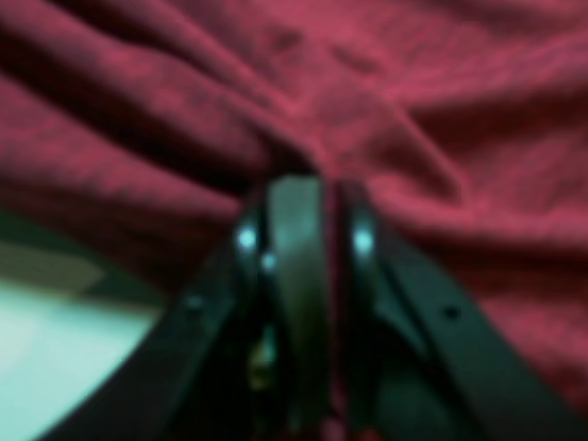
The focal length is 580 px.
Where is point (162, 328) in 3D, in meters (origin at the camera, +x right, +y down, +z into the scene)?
(-0.018, 0.015, 0.081)

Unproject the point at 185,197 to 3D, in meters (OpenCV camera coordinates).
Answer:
(-0.022, -0.005, 0.123)

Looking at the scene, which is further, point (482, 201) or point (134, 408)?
point (482, 201)

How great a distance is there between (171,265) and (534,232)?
0.272 ft

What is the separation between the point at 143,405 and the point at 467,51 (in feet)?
0.40

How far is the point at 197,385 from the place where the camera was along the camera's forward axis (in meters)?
0.07

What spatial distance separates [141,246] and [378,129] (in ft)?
0.19

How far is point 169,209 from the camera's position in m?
0.12

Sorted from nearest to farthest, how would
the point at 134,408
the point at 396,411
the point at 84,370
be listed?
the point at 134,408, the point at 396,411, the point at 84,370

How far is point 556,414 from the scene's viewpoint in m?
0.06

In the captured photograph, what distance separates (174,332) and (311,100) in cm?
7.1

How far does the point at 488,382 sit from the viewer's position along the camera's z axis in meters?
0.07

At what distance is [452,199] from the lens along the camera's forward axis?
0.443ft

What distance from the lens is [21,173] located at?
121 mm

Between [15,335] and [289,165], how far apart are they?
71mm

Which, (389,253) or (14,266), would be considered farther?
(14,266)

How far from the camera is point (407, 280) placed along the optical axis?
88mm

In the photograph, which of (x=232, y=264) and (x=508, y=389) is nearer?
(x=508, y=389)

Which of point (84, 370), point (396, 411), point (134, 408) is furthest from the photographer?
point (84, 370)

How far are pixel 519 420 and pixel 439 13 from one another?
0.12 m

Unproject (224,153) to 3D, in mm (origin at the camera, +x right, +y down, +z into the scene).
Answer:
(-14, -14, 125)

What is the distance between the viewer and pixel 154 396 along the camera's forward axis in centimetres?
6.7

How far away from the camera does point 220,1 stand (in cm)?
13.7
